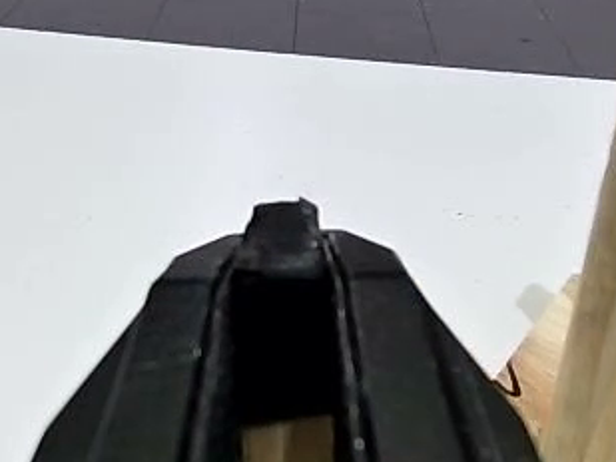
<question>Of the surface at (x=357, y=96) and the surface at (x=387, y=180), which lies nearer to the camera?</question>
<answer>the surface at (x=387, y=180)</answer>
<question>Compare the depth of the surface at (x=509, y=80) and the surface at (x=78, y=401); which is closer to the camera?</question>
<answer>the surface at (x=78, y=401)</answer>
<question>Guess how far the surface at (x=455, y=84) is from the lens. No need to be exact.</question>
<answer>around 44 cm</answer>
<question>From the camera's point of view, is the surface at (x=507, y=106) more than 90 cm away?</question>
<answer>no</answer>
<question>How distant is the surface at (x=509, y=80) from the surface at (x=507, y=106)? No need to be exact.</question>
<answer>around 4 cm</answer>
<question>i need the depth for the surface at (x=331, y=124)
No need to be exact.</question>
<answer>around 39 cm</answer>
